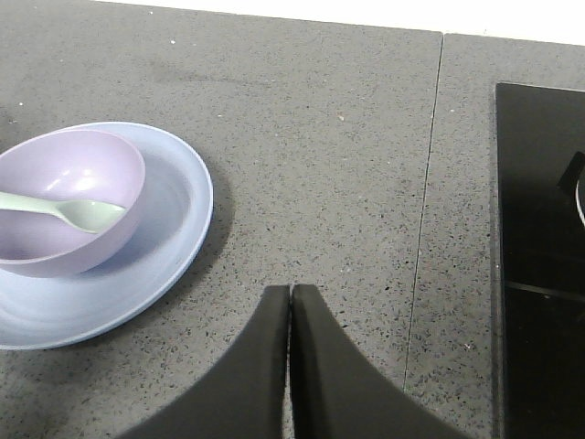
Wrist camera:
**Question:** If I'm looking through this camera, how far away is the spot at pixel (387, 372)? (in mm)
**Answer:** 292 mm.

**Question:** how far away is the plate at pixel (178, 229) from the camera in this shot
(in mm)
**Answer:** 371 mm.

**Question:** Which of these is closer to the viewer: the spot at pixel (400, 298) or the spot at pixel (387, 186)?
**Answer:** The spot at pixel (400, 298).

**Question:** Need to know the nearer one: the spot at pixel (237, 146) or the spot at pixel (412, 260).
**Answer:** The spot at pixel (412, 260).

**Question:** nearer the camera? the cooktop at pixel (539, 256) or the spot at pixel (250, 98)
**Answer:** The cooktop at pixel (539, 256).

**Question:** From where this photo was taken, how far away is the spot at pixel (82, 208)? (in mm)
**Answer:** 365 mm.

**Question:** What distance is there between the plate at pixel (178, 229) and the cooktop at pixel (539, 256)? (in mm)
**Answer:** 280 mm.

